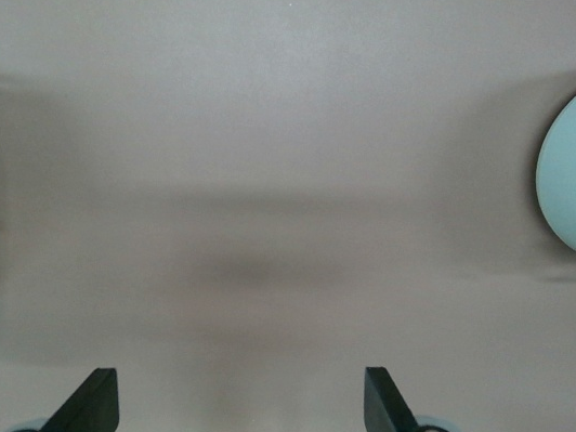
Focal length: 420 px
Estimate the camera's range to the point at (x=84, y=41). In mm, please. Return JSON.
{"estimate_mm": 499}

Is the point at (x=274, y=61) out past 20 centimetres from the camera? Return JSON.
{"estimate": true}

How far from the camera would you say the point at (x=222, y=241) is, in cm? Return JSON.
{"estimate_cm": 57.8}

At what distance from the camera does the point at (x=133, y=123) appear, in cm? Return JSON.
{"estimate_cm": 52.9}

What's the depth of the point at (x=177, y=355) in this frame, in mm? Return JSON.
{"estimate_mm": 630}

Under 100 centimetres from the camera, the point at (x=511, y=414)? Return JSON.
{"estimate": true}

